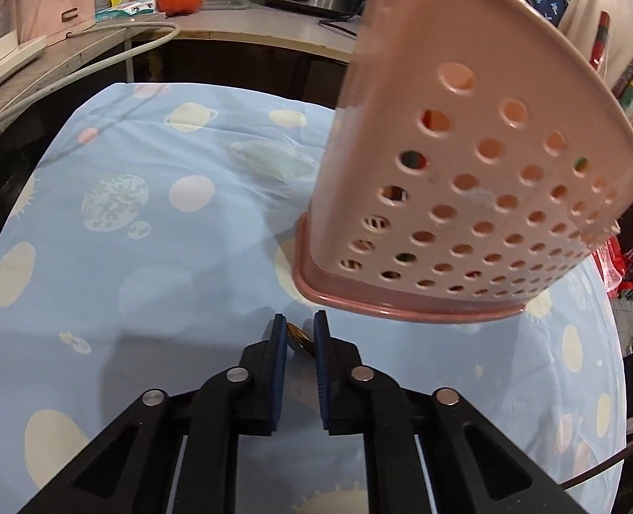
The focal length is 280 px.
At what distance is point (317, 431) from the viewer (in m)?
0.107

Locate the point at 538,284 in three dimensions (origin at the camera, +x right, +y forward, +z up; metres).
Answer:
(0.141, 0.134, -0.019)

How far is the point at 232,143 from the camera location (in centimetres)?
19.2

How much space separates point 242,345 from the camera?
12.1 cm

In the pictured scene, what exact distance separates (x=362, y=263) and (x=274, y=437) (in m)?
0.085

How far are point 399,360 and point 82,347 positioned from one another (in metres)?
0.162

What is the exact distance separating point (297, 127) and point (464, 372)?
0.226 m

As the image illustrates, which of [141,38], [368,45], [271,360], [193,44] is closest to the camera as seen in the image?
[368,45]

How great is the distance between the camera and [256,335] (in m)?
0.125

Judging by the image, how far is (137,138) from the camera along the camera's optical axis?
0.563 ft

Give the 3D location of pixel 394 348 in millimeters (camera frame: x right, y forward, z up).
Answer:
(42, 138, -49)

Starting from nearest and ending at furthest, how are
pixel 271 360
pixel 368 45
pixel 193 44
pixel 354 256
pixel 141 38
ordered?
1. pixel 368 45
2. pixel 271 360
3. pixel 354 256
4. pixel 141 38
5. pixel 193 44

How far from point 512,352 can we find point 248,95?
317 millimetres

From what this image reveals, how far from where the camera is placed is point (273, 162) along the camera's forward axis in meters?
0.191

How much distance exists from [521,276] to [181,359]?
173mm

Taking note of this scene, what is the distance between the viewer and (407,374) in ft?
0.431

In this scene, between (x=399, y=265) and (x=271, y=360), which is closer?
(x=271, y=360)

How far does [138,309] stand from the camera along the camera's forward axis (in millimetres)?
114

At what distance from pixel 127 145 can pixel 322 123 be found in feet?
0.567

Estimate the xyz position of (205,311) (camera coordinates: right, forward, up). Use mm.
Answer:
(-53, 124, -26)

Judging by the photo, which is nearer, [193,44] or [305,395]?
[305,395]

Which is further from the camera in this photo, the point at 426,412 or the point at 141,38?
the point at 141,38

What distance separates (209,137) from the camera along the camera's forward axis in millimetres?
190
